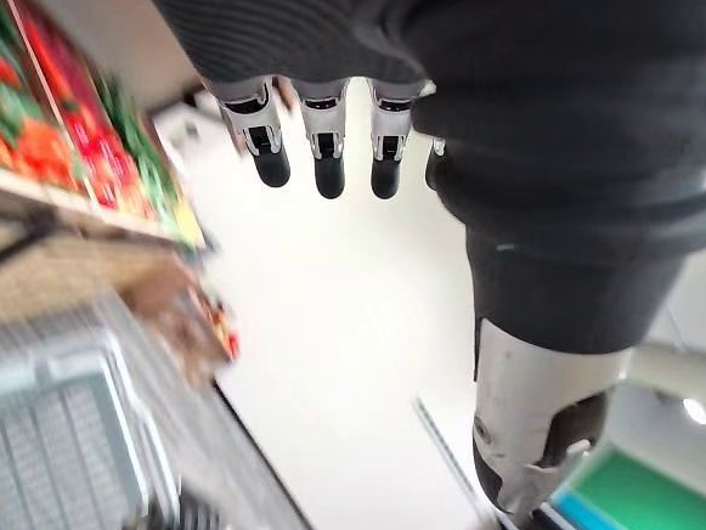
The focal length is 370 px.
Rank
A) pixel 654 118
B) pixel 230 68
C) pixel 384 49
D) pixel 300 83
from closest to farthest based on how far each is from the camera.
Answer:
pixel 654 118, pixel 384 49, pixel 230 68, pixel 300 83

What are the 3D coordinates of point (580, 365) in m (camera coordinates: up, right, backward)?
(-0.021, 0.047, -0.073)

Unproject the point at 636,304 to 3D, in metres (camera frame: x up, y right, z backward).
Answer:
(-0.007, 0.051, -0.065)

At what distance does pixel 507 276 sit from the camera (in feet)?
0.234

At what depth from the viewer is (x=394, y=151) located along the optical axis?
17.3cm

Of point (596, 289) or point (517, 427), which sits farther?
point (517, 427)

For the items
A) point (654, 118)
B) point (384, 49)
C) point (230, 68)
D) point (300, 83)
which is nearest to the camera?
point (654, 118)

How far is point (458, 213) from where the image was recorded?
0.071m

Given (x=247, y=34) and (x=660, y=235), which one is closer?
(x=660, y=235)

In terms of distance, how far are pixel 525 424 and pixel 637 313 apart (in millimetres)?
38

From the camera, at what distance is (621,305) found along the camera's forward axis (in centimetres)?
6.5

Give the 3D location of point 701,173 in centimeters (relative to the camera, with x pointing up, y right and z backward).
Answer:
(1.3, 5.0, -5.2)

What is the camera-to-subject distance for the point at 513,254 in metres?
0.067

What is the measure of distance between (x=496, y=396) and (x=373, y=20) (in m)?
0.085

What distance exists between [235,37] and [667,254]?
93mm

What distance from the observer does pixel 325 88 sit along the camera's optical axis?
0.417 ft

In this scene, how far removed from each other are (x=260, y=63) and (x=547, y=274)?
80 mm

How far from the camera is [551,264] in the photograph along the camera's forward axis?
64 mm

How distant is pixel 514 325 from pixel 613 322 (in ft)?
0.057

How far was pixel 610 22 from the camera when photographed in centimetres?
4.2

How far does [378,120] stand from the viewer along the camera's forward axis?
0.156 metres

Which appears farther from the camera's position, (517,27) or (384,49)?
(384,49)
